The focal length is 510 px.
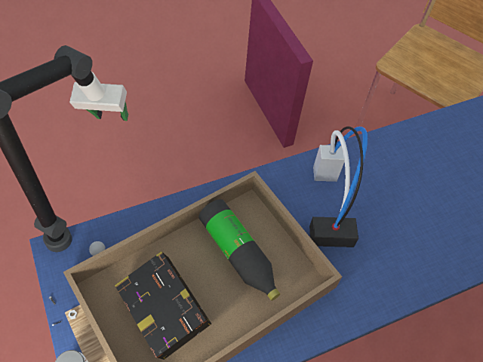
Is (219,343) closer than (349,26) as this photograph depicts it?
Yes

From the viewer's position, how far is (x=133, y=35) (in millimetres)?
2955

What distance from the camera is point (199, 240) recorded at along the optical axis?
145.5 cm

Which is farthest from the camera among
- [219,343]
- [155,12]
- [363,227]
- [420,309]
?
[155,12]

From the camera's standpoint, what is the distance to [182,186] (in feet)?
7.87

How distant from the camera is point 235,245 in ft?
4.46

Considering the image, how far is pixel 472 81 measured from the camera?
7.376ft

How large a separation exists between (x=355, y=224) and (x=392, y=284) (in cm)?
19.3

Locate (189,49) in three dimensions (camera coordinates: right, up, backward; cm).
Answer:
(-30.0, 75.4, -292.0)

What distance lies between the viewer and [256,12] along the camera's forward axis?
2.37 m

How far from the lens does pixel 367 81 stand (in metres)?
2.86

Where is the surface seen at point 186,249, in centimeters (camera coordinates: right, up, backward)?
(-15.6, -19.2, -143.6)

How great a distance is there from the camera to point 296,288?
1.39m

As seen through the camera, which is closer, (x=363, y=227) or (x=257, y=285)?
(x=257, y=285)

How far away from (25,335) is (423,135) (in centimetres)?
165.5

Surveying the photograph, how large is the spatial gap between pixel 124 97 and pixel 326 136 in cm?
152.5

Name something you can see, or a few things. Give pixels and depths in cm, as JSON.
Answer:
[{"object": "ball", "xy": [96, 248], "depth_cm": 138.0}, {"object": "box", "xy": [162, 305], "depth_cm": 126.0}]

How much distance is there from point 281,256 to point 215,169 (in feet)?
3.56
